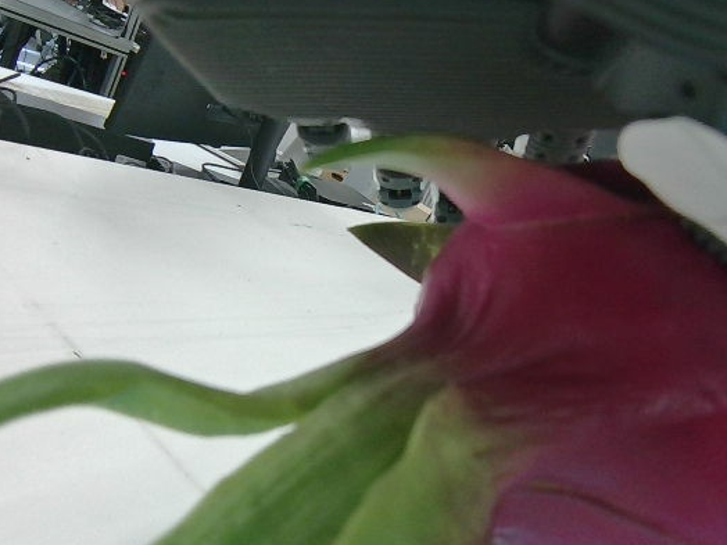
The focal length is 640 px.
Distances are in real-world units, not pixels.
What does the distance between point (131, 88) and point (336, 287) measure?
1.462 feet

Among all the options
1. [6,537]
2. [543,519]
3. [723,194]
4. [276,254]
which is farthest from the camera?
[276,254]

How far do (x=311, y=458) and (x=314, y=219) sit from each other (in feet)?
3.030

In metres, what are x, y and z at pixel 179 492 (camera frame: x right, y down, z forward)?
(-0.100, 0.121, 0.352)

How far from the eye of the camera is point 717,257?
96 millimetres

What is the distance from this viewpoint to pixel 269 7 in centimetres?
7.5

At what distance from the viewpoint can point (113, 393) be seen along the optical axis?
6.39 inches

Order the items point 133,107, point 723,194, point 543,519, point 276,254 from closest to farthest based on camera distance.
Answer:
1. point 723,194
2. point 543,519
3. point 276,254
4. point 133,107

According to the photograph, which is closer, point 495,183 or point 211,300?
point 495,183

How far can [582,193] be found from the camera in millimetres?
103

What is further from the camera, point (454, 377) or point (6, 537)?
point (6, 537)

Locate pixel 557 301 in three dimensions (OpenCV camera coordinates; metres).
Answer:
(0.032, 0.005, 0.104)

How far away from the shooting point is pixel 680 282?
0.098 meters

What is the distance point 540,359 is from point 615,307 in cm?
1.5

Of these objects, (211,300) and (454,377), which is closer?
(454,377)

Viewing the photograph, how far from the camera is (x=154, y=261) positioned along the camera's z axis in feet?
2.025

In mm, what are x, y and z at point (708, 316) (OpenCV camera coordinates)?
(52, 7, 94)

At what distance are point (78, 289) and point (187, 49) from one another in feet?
1.555

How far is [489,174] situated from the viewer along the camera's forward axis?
4.18 inches

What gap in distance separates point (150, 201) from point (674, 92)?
0.747 metres

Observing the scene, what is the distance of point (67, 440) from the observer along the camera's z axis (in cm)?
35.2

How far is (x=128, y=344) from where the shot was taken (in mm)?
472

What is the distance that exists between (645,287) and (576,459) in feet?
0.096
